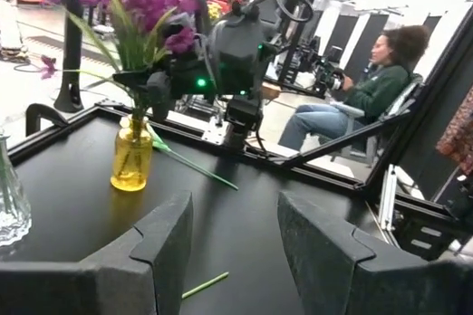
Query: For the next grasp on the yellow vase at 132,156, shift left or shift right?
Result: The yellow vase at 132,156? left.
Query: How far in the gripper's pointing direction does the yellow vase at 132,156 lie beyond the fingertips?
Result: 35.8 cm or so.
Query: Robot self-check: advance 11 cm in gripper direction; still short of the green flower stem at 223,275? Yes or no?
Result: yes
Query: For the gripper to line up with the green flower stem at 223,275, what vertical move in the gripper's frame is needed?
Result: 24.3 cm down.
